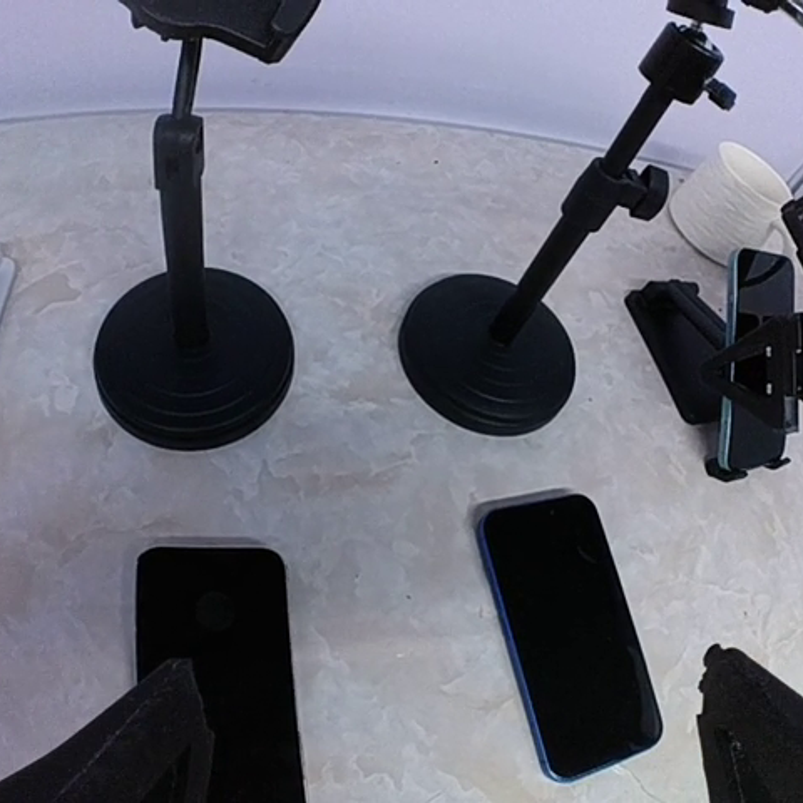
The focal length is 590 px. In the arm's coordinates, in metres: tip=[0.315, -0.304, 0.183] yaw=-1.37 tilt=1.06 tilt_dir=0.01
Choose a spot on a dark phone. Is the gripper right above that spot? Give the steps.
Dark phone: pixel (762, 276)
Where the gripper would land: (331, 722)
Offset right in the picture ≈ 0.236 m
Offset up in the picture ≈ 0.238 m
Picture right, in the arm's axes = (cos(yaw), sin(yaw)) = (cos(-1.37), sin(-1.37)) = (0.199, -0.980)
Picture up, in the arm's axes = (-sin(yaw), cos(yaw)) = (0.980, 0.199)
Move = offset right × picture right + offset up × picture up = 0.236 × (0.199, -0.980) + 0.238 × (0.980, 0.199) = (0.280, -0.184) m
Target = tip + move = (0.315, -0.304) + (0.280, -0.184) = (0.595, -0.488) m
Distance to move = √(0.280² + (-0.184)²) = 0.335 m
Lined up (within 0.02 m)? 0.335 ≥ 0.02, so no
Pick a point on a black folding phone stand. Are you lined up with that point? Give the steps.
Black folding phone stand: pixel (196, 347)
Where the gripper would land: (331, 722)
Offset right in the picture ≈ -0.086 m
Offset up in the picture ≈ 0.175 m
Picture right, in the arm's axes = (cos(yaw), sin(yaw)) = (cos(-1.37), sin(-1.37)) = (0.199, -0.980)
Picture up, in the arm's axes = (-sin(yaw), cos(yaw)) = (0.980, 0.199)
Move = offset right × picture right + offset up × picture up = -0.086 × (0.199, -0.980) + 0.175 × (0.980, 0.199) = (0.154, 0.119) m
Target = tip + move = (0.315, -0.304) + (0.154, 0.119) = (0.469, -0.185) m
Distance to move = √(0.154² + 0.119²) = 0.195 m
Lined up (within 0.02 m)? 0.195 ≥ 0.02, so no
